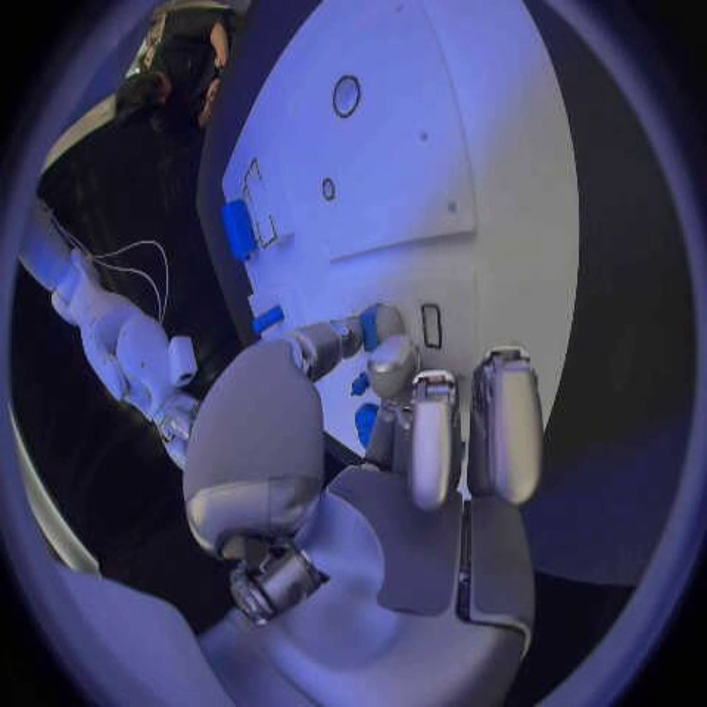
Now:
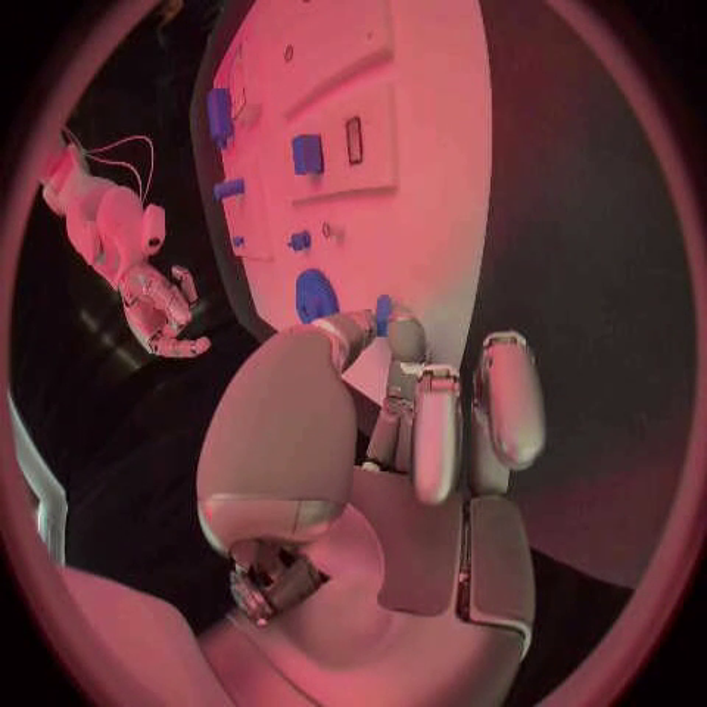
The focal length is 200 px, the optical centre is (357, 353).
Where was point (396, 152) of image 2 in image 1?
[477, 338]
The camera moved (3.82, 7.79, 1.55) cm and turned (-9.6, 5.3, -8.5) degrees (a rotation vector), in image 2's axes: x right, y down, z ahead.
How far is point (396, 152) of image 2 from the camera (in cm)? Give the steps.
Match in image 1: (477, 338)
Lens distortion: too large to triangulate
Depth by eye ≈ 9.2 cm
